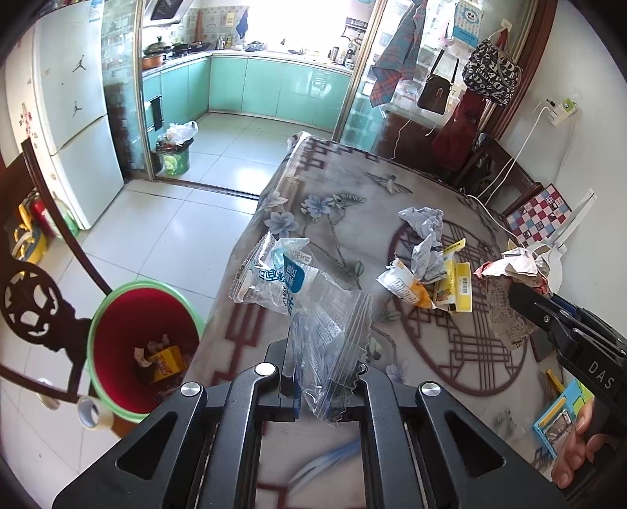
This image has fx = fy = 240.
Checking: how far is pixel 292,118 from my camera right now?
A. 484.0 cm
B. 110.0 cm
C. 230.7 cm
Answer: C.
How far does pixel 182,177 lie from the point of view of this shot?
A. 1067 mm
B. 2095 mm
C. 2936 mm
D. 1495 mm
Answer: D.
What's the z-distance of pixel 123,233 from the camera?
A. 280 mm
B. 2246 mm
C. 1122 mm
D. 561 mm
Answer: C.
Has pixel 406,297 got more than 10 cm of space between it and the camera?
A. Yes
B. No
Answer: A.
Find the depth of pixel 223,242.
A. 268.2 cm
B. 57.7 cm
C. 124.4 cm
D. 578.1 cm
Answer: C.
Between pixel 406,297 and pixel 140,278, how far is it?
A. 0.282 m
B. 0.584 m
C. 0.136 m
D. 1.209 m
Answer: D.
